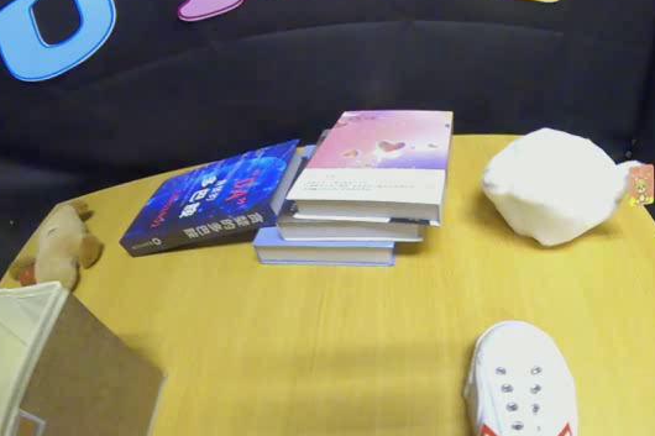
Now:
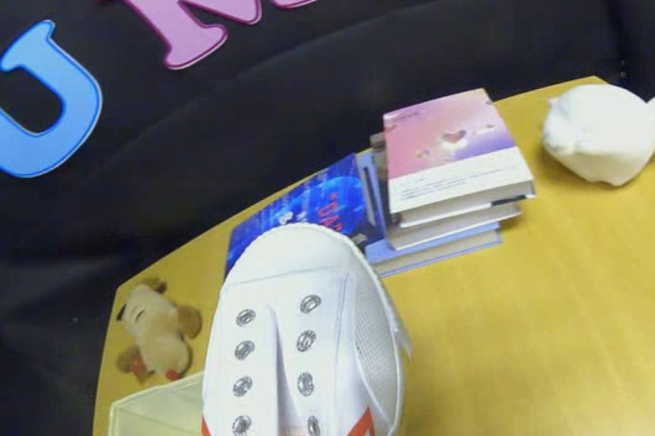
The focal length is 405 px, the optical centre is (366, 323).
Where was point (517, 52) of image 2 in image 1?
[524, 94]
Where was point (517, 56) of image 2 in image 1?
[523, 97]
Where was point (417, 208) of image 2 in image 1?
[312, 201]
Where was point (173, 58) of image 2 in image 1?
[187, 10]
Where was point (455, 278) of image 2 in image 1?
[327, 286]
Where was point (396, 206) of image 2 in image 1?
[293, 194]
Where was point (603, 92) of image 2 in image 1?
[568, 140]
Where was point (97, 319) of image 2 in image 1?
[26, 226]
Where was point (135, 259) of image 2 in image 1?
[86, 183]
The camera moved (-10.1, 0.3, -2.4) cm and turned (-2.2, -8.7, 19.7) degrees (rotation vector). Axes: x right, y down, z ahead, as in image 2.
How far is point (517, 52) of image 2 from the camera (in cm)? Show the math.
Match in image 1: (524, 94)
Lens distortion: too large to triangulate
Depth ≈ 59.0 cm
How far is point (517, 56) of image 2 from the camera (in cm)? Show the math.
Match in image 1: (523, 97)
Lens distortion: too large to triangulate
Depth ≈ 59.8 cm
